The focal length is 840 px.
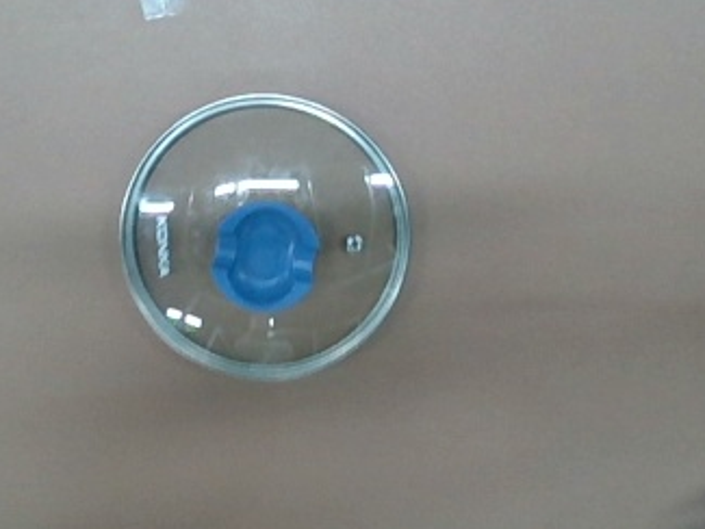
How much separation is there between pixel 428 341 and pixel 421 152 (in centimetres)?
11.8

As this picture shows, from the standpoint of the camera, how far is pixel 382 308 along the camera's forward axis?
1.700 feet

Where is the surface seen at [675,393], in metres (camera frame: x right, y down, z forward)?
(0.208, 0.083, 0.554)

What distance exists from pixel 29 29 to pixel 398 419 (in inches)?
12.68

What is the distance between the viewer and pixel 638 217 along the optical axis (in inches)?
20.50

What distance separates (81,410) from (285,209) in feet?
0.601

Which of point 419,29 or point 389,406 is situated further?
point 389,406

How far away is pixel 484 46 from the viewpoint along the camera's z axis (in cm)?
48.5

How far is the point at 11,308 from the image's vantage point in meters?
0.498

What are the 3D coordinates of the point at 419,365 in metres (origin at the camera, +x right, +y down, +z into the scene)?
(0.042, 0.063, 0.532)

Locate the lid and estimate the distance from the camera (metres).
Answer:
[170,170], 0.485 metres

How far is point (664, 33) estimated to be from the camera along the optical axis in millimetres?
493

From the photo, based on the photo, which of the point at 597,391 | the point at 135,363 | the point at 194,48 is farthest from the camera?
the point at 597,391

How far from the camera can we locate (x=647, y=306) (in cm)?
53.6

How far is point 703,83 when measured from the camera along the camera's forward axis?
504 mm

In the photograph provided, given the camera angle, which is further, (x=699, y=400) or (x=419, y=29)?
(x=699, y=400)

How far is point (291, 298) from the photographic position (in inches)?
19.48

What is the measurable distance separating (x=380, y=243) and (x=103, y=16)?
0.206 meters
